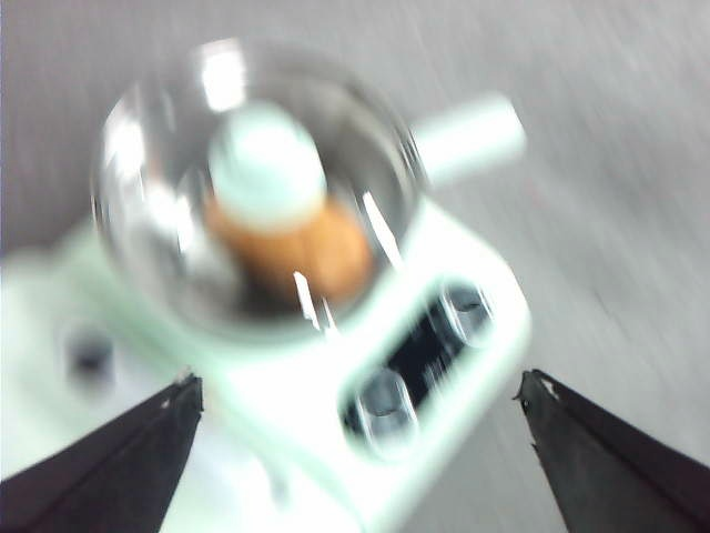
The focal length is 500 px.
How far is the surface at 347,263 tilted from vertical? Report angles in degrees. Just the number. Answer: 71
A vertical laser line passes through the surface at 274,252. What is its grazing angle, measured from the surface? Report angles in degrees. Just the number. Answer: 47
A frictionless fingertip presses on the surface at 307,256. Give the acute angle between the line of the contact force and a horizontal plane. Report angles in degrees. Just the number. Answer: 60
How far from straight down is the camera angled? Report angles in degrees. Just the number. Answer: 18
